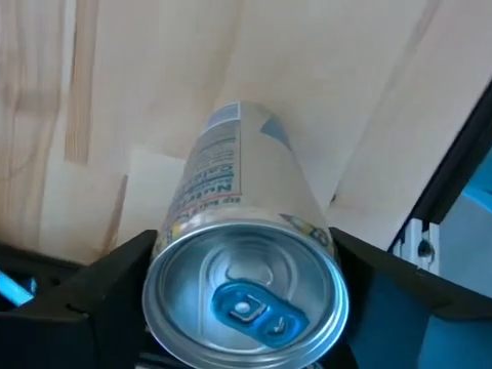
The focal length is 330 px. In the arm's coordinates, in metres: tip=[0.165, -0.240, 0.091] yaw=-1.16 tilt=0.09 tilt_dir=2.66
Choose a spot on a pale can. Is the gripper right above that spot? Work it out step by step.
Pale can: pixel (241, 256)
Going straight down, the gripper lands at: (241, 245)
Offset right in the image ≈ -0.002 m
Offset up in the image ≈ 0.014 m (measured in the arm's xy plane; from this camera angle, the point appears below the landing spot)
Image right, in the arm's axes = (cos(yaw), sin(yaw)) = (cos(-1.16), sin(-1.16)) = (0.399, -0.917)
Image up, in the arm's axes = (-sin(yaw), cos(yaw)) = (0.917, 0.399)
Move = offset right * image right + offset up * image up = -0.002 * (0.399, -0.917) + 0.014 * (0.917, 0.399) = (0.012, 0.007) m
Target = tip + move = (0.165, -0.240) + (0.012, 0.007) = (0.177, -0.233) m
Distance to move = sqrt(0.012^2 + 0.007^2) = 0.014 m
Lined up (within 0.02 m)? 0.014 < 0.02, so yes
